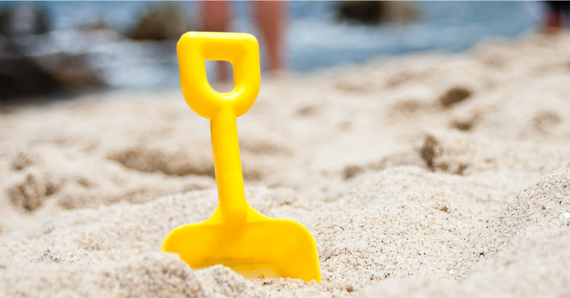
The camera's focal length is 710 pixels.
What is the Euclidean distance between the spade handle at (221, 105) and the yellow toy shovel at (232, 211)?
8.3 centimeters
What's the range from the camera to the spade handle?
55.6 centimeters
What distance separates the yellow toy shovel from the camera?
54.6 centimeters
